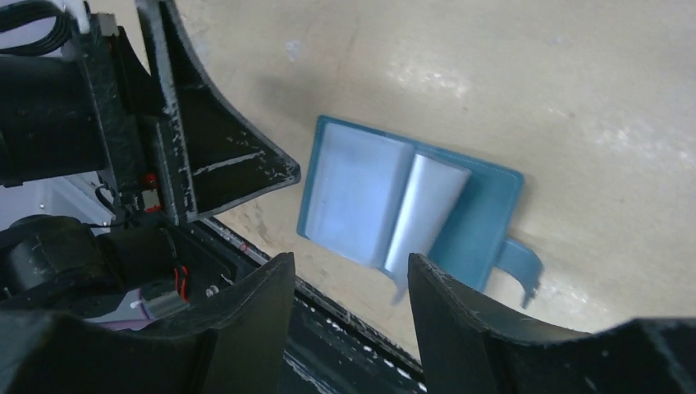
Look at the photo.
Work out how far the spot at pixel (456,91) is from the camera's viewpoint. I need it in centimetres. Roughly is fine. 23 cm
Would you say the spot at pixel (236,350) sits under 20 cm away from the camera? Yes
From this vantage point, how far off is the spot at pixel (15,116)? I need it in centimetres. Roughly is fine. 15 cm
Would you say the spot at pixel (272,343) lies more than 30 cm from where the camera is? No
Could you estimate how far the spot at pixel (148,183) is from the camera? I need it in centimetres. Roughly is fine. 18 cm
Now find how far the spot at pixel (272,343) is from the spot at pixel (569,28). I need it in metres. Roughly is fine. 0.22 m
